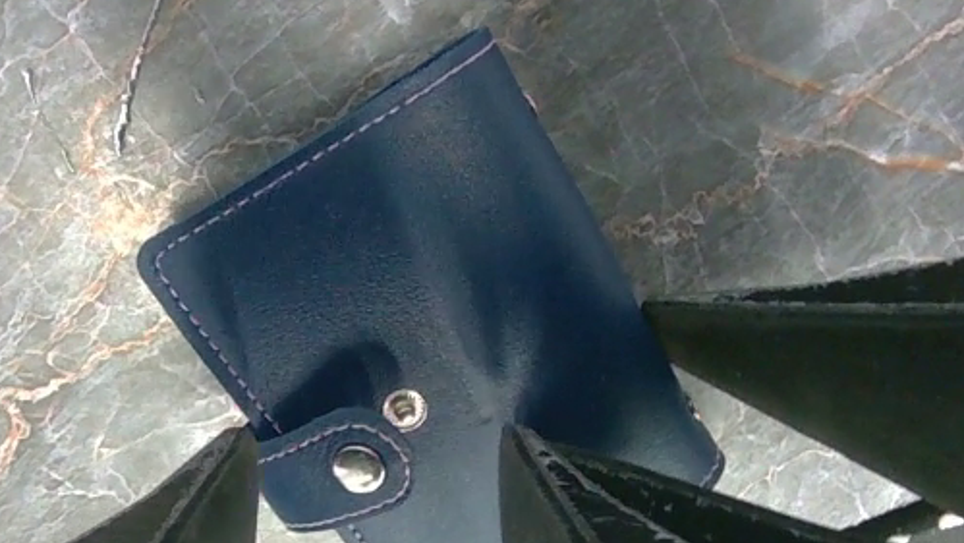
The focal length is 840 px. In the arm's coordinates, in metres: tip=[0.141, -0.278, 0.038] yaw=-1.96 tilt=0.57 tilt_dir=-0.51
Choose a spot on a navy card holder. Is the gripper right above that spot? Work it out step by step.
Navy card holder: pixel (393, 288)
Spot straight below the gripper: (374, 446)
Gap right in the picture ≈ 0.004 m
Gap up in the picture ≈ 0.027 m
Picture right, in the arm's axes = (cos(yaw), sin(yaw)) = (cos(-1.96), sin(-1.96)) = (-0.379, -0.925)
Picture up, in the arm's axes = (-sin(yaw), cos(yaw)) = (0.925, -0.379)
Move = gap right · picture right + gap up · picture up = 0.004 · (-0.379, -0.925) + 0.027 · (0.925, -0.379) = (0.023, -0.014) m
New position = tip + move = (0.141, -0.278) + (0.023, -0.014) = (0.164, -0.292) m
Distance to move = √(0.023² + (-0.014)²) = 0.027 m
Lined up (within 0.02 m)? 0.027 ≥ 0.02, so no
